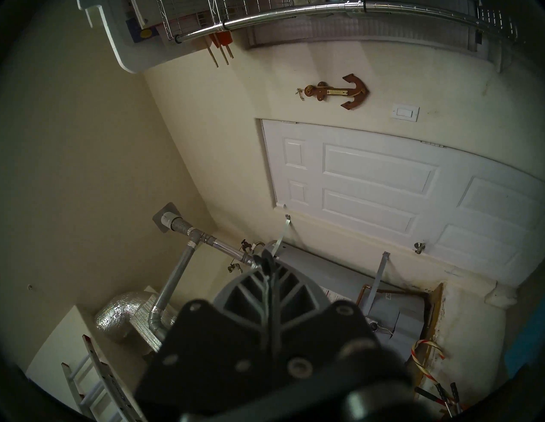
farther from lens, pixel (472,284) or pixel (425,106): pixel (472,284)
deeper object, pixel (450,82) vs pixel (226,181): pixel (226,181)
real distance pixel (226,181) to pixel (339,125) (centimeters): 128.5
